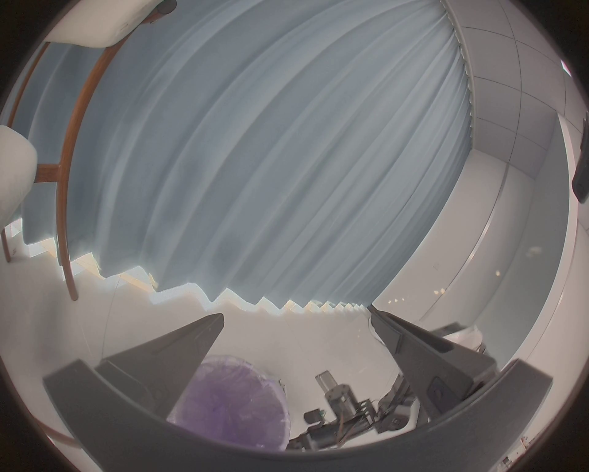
I want the depth gap: how far behind the spot at (220,308) is the spot at (440,202)? Roughly is fine. 28 inches
Tell me whether the spot at (240,348) is closer to the camera than the spot at (441,248). yes
How much distance separates the camera from the spot at (201,264)? Roughly is fine. 22 inches
Please tell me the depth of the spot at (239,263) as seen from the camera. Roughly is fine. 22 inches
How far off is the spot at (263,183) from whoever took this picture? Roughly is fine. 20 inches
